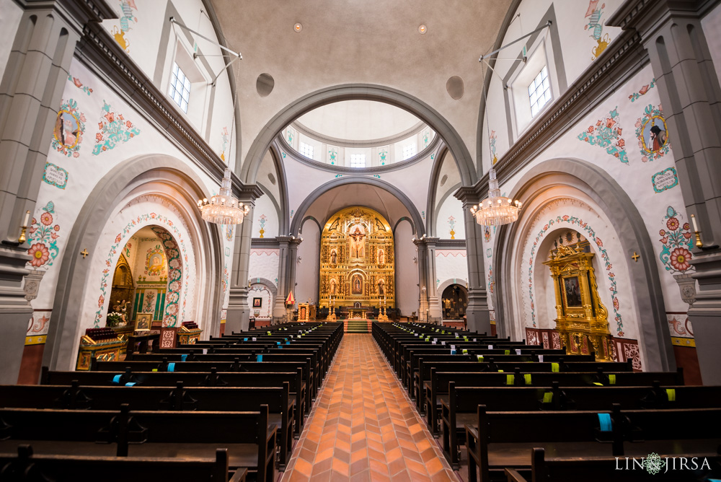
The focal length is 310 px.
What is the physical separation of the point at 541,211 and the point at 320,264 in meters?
18.6

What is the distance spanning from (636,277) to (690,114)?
2.30m

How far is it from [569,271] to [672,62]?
4.30m

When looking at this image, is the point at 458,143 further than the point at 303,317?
No

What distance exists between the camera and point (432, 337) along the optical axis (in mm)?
7500

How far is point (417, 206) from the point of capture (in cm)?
2014

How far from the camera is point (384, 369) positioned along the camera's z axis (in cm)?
726

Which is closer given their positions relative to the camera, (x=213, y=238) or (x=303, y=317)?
(x=213, y=238)

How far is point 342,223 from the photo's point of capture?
2511cm

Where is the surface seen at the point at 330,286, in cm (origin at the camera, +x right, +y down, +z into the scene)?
(-234, 353, 2400)

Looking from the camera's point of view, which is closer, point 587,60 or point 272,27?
point 587,60

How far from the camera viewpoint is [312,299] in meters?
23.2

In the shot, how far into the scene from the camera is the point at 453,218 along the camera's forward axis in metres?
19.5

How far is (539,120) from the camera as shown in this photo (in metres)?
7.00

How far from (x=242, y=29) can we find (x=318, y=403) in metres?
10.2

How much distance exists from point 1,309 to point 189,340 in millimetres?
4997

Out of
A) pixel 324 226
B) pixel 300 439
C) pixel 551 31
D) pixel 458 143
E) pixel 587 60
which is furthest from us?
pixel 324 226

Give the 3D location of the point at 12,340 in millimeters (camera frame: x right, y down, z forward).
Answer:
(-3680, 1056, 3242)

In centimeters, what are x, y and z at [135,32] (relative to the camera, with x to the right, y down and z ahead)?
(-423, -391, 575)

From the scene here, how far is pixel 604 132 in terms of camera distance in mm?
5348

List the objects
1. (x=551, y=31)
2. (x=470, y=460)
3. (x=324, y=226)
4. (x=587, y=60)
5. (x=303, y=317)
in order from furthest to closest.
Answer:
1. (x=324, y=226)
2. (x=303, y=317)
3. (x=551, y=31)
4. (x=587, y=60)
5. (x=470, y=460)

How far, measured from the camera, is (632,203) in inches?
187

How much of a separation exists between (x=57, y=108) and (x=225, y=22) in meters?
6.97
